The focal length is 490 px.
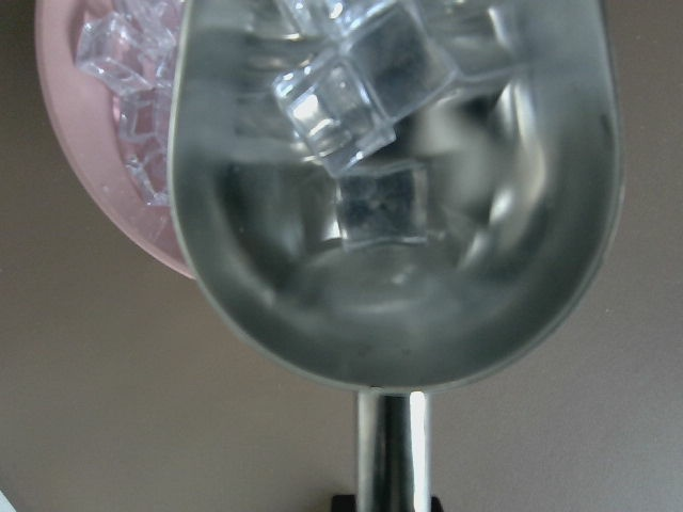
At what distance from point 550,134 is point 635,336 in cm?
21.2

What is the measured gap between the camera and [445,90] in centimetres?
12.5

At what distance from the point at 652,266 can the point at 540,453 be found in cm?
12.7

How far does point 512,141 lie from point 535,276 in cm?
3.5

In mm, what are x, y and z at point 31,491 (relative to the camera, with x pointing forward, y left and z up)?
(277, 176, -134)

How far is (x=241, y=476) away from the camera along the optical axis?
0.281 m

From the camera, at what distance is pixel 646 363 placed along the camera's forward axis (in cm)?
28.7

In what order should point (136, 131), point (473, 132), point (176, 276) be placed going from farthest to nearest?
point (176, 276), point (136, 131), point (473, 132)

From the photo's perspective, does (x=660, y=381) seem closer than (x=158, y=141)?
No

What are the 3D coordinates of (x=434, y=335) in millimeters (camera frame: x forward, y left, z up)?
(113, -21, -19)

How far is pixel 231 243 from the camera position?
0.112m

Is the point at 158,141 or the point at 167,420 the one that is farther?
the point at 167,420

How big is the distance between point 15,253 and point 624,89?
353 millimetres

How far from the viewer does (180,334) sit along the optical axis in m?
0.277

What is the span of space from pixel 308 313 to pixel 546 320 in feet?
0.219

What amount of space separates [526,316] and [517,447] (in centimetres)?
19.6

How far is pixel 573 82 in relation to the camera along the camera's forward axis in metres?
0.138

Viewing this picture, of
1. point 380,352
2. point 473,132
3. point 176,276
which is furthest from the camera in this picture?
point 176,276

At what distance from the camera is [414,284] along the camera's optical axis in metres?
0.116

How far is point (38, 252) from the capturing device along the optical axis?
0.892 ft

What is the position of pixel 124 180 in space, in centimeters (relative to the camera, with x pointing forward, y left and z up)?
(19.8, 8.8, 3.0)

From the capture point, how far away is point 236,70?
115 mm
